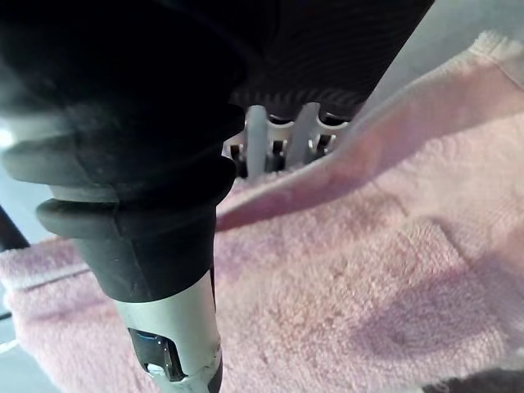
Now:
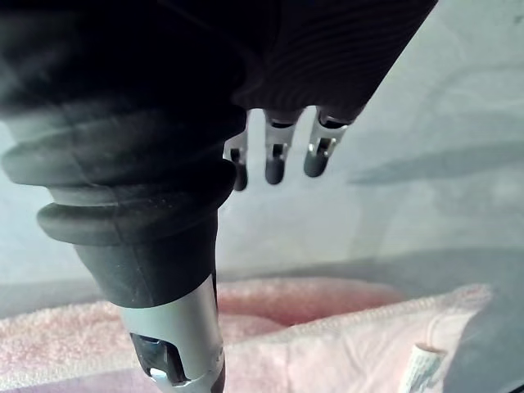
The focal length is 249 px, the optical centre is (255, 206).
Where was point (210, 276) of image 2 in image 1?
on the gripper
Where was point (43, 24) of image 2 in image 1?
on the gripper
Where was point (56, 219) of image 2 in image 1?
on the gripper
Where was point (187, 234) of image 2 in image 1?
on the gripper
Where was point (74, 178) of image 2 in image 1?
on the gripper
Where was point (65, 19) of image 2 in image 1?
on the gripper
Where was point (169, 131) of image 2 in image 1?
on the gripper
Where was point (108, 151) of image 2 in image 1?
on the gripper
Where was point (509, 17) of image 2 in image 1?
out of view
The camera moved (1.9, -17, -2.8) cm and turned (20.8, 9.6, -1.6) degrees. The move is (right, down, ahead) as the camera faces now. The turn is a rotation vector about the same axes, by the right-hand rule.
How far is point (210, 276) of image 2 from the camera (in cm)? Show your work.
In image 1: it moves with the camera, so can't triangulate
Depth ≈ 7.8 cm
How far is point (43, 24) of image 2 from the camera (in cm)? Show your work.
In image 1: it moves with the camera, so can't triangulate
Depth ≈ 3.4 cm
